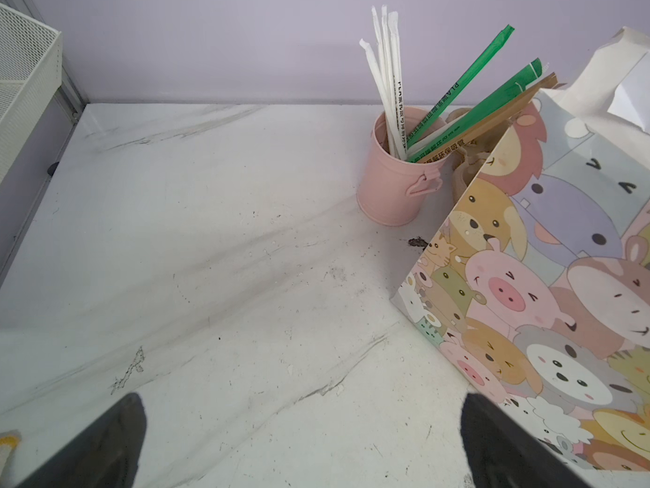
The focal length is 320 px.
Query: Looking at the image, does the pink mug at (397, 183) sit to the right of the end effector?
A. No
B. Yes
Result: B
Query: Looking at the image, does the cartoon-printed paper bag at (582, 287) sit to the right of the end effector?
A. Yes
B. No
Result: A
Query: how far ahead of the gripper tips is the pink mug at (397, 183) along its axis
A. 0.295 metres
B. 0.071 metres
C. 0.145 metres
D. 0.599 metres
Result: A
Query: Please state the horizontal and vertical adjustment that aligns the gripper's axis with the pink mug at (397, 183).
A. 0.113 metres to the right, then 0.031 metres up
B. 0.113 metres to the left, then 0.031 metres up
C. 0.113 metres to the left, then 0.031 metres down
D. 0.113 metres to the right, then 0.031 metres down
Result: D
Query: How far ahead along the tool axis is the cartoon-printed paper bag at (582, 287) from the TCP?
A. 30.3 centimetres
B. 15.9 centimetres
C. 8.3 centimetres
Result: C
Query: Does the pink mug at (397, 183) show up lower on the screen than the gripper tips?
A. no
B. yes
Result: A
